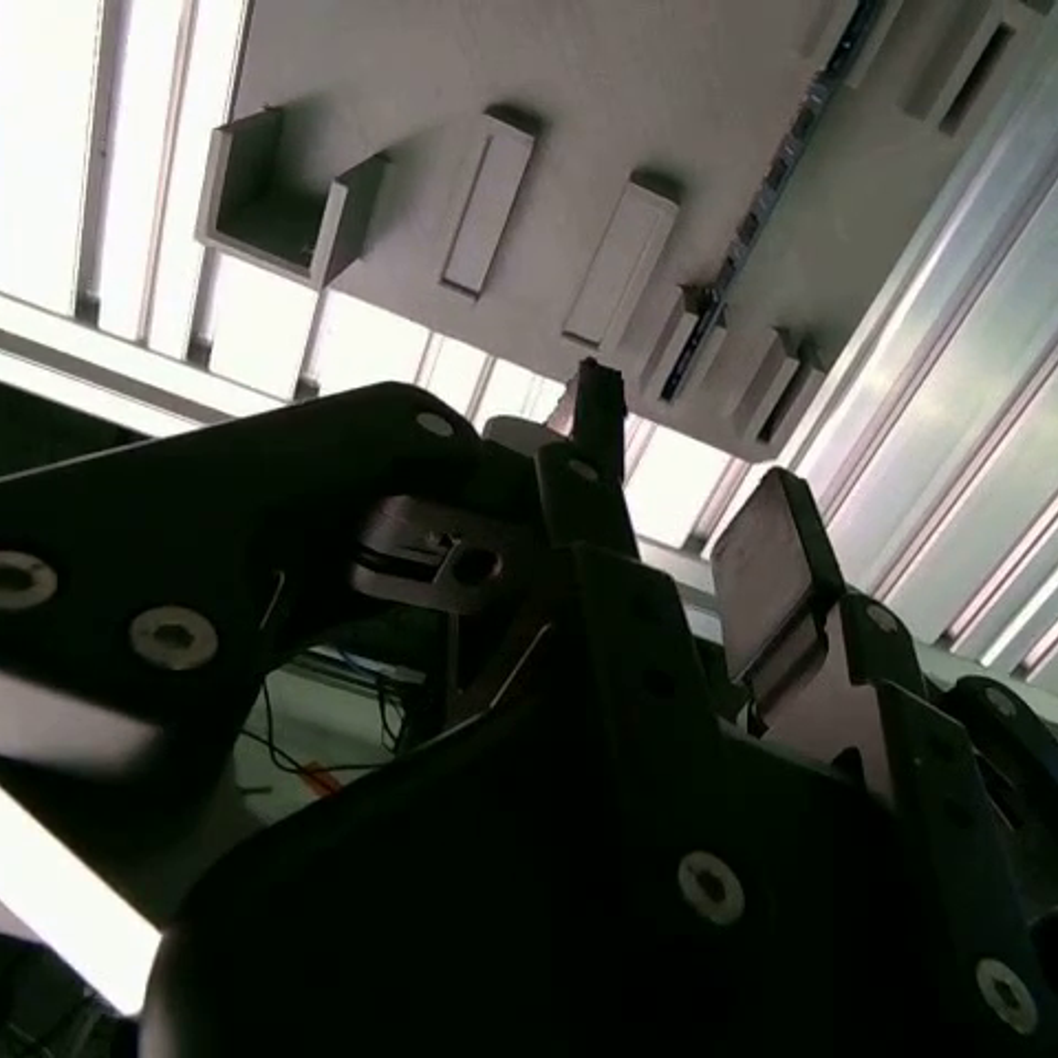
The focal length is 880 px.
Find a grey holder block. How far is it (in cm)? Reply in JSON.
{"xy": [300, 236], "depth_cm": 26.7}
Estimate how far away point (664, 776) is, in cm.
7.0
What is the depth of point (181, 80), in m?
0.267
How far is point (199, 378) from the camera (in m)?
0.321
